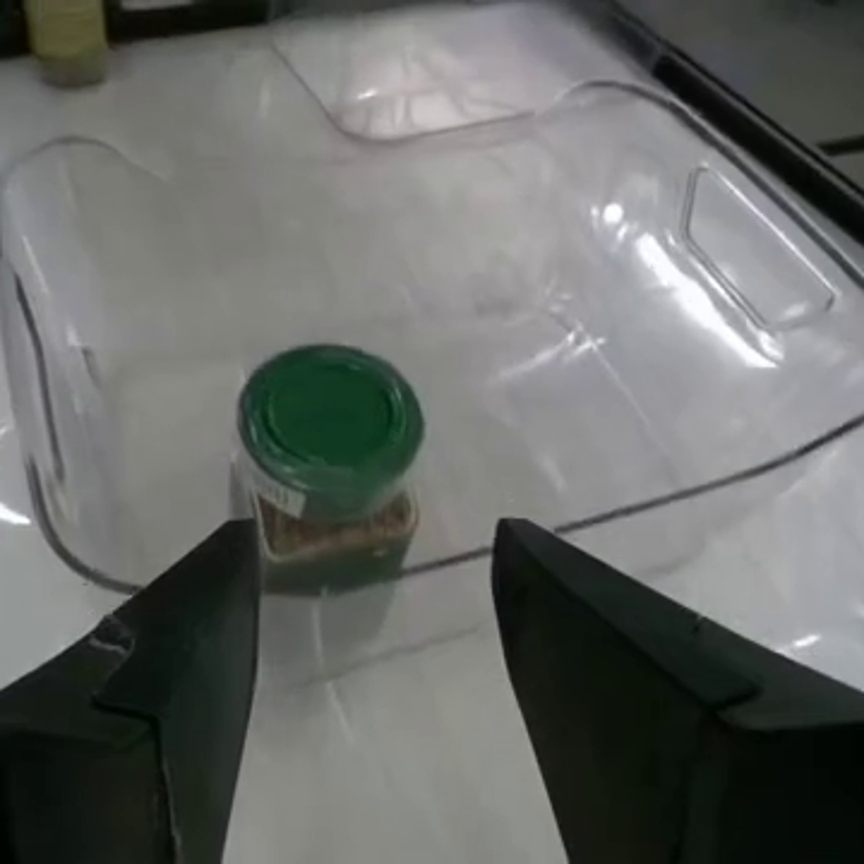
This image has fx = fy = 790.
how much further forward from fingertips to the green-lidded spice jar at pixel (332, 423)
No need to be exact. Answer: 8 cm.
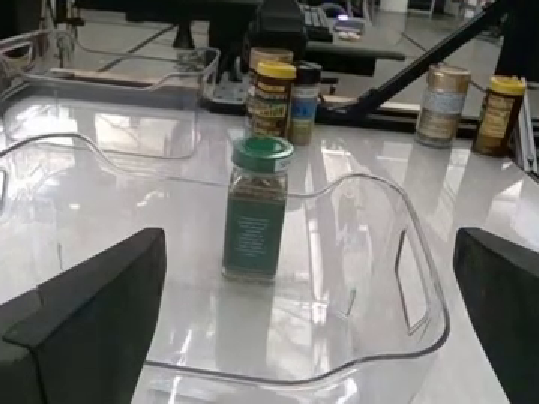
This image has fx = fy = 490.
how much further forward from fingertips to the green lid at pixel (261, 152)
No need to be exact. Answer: 23 cm.
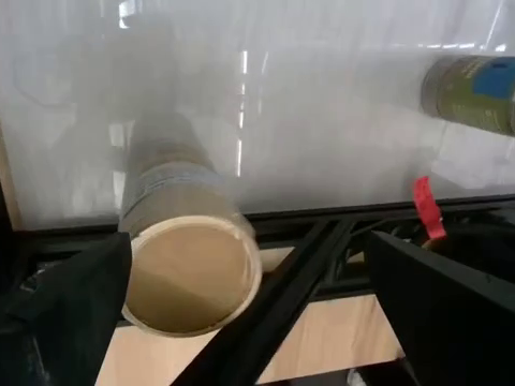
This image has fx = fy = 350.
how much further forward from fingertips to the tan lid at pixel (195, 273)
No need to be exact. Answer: 3 cm.
